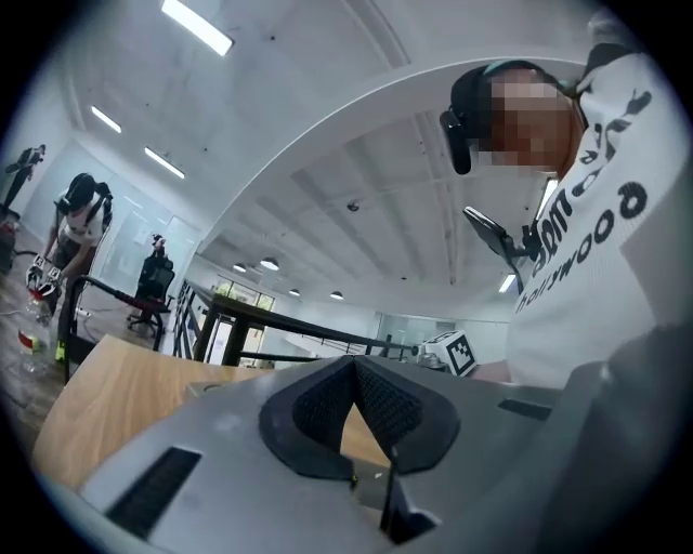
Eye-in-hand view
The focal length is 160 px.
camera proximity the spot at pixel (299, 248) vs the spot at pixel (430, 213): The spot at pixel (430, 213).
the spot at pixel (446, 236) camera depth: 3.2 m.
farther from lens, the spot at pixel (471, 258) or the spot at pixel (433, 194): The spot at pixel (471, 258).
